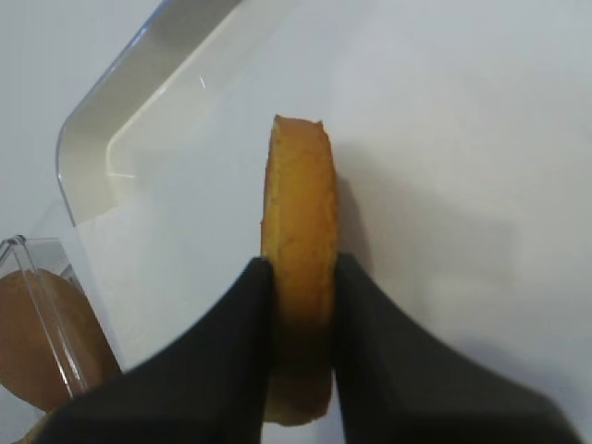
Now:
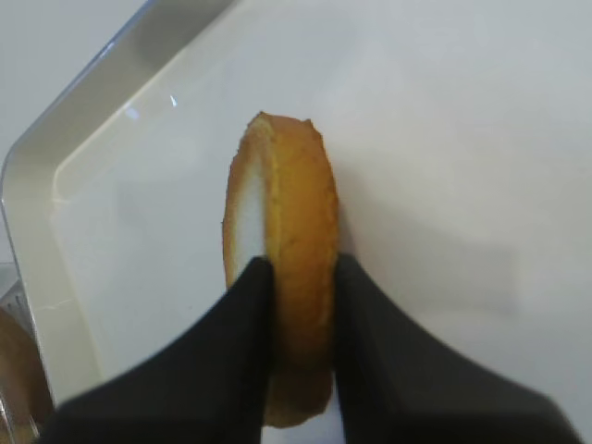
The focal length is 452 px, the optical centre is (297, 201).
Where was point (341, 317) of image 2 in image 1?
on the gripper
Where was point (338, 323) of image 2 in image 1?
on the gripper
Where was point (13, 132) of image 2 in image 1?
[62, 109]
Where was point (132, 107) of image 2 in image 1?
[182, 76]
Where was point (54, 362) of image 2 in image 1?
[121, 330]
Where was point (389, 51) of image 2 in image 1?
out of view
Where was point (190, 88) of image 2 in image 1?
[241, 51]
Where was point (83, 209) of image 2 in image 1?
[138, 182]
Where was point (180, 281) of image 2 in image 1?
[241, 248]
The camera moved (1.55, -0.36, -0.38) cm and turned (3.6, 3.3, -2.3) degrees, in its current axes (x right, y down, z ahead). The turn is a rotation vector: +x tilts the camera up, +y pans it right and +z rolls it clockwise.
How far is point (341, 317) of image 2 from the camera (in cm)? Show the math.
Same point in image 1: it moves with the camera, so can't triangulate
Depth by eye ~ 9.8 cm
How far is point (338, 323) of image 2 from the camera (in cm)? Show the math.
Same point in image 1: it moves with the camera, so can't triangulate
Depth by eye ~ 10.3 cm
